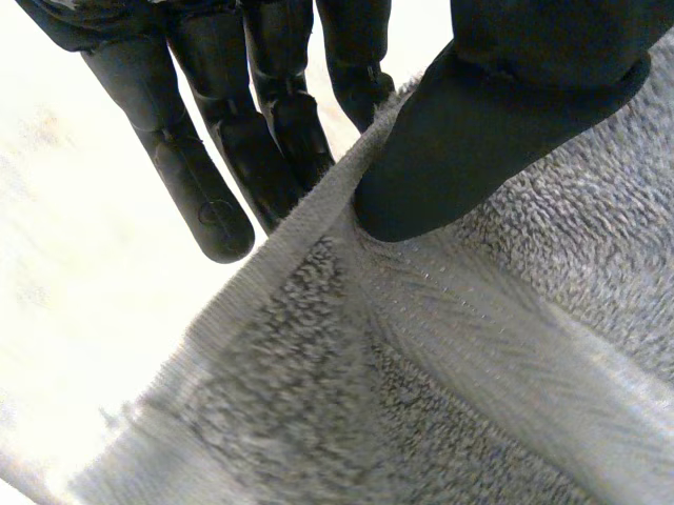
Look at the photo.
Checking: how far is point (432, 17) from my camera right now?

25.9 in

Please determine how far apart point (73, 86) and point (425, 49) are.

19.8 in

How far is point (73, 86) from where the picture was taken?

19.3 in

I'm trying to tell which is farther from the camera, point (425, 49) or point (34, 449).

point (425, 49)

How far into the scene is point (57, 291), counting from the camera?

19.9 in

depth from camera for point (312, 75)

23.5 in

